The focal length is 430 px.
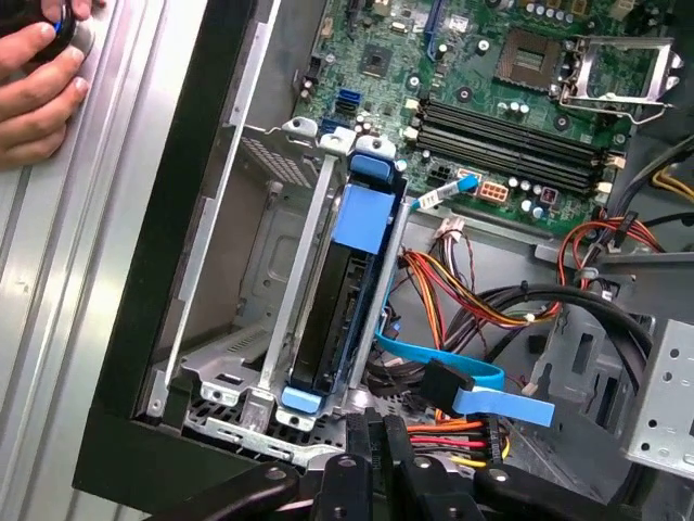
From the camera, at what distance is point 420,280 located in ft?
0.948

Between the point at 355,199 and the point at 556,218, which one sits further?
the point at 556,218

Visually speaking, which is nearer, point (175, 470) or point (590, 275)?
point (175, 470)

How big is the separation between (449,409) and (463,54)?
28.0 centimetres

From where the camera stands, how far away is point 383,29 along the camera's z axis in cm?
32.3

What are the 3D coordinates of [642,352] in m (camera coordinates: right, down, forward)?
(0.151, 0.044, 0.216)

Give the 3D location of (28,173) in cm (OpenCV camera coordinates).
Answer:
(-26.9, -7.9, 35.8)

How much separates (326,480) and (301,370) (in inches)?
3.64

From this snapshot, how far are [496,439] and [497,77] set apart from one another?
10.30 inches

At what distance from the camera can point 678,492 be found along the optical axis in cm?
18.4

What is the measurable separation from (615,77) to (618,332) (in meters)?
0.201

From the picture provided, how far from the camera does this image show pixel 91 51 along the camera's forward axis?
35.6cm

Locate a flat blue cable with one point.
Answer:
[480, 380]

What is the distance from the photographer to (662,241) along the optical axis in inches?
12.68

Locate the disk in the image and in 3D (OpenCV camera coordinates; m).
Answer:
[345, 284], at (-0.001, 0.008, 0.189)

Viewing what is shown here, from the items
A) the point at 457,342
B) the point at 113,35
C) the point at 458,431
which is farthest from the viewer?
the point at 113,35

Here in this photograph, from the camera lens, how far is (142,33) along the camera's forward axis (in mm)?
354

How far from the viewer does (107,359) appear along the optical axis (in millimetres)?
174

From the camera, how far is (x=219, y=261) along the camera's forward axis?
26.4 cm
